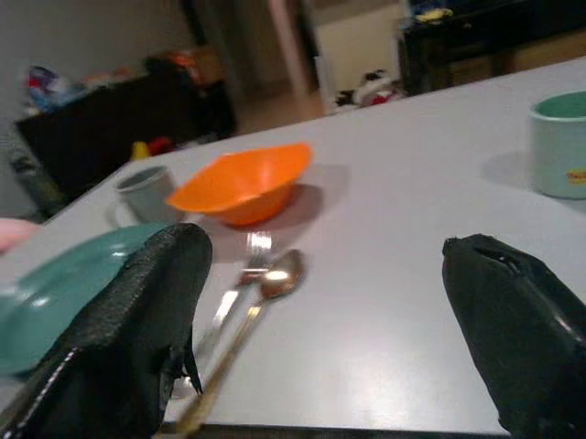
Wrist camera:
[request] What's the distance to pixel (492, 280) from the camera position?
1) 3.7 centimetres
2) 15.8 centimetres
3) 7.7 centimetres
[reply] 3
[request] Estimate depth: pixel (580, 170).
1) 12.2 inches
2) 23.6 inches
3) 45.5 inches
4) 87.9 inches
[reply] 1
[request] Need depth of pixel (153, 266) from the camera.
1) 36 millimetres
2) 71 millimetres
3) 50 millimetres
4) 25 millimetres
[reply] 2
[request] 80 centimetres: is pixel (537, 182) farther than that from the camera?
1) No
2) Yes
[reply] 1
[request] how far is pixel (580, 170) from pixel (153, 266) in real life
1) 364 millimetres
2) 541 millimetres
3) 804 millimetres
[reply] 1
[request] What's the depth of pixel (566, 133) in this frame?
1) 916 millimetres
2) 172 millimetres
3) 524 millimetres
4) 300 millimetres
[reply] 4
